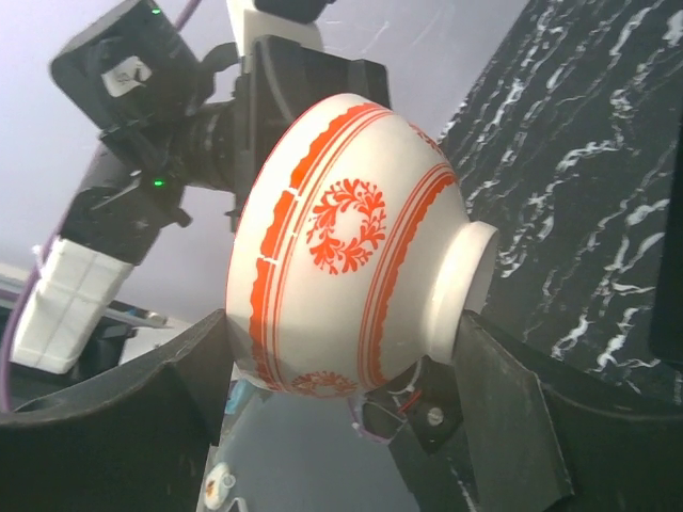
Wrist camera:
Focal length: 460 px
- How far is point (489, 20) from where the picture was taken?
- The depth of point (489, 20) is 685 mm.
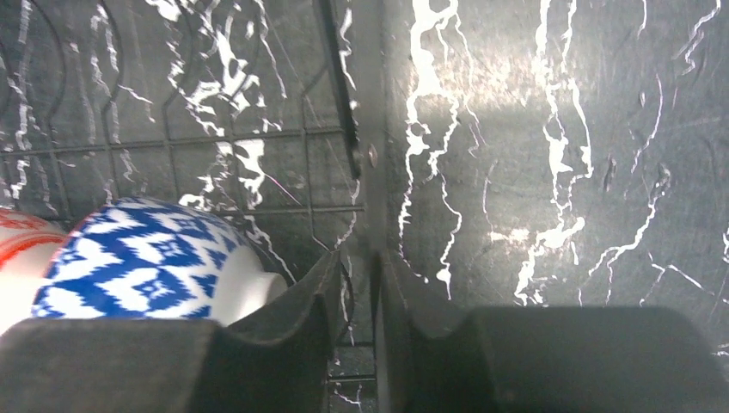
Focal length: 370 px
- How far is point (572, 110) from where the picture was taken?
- The depth of point (572, 110) is 167 mm.
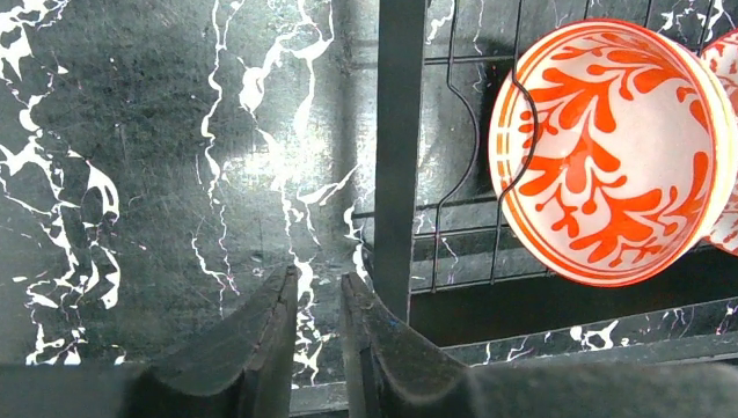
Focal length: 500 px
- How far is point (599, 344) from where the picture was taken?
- The depth of point (599, 344) is 374 mm.
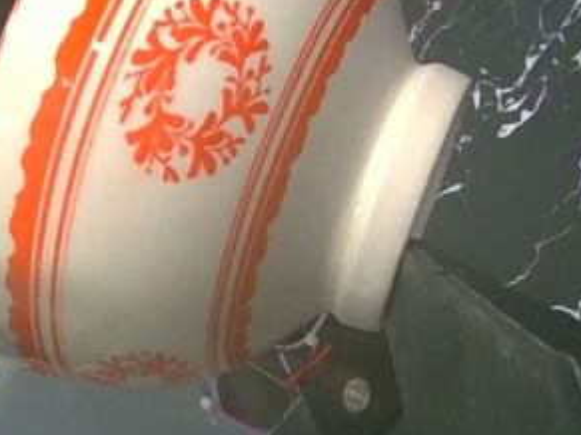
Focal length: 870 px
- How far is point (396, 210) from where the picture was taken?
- The depth of point (396, 210) is 142 mm.
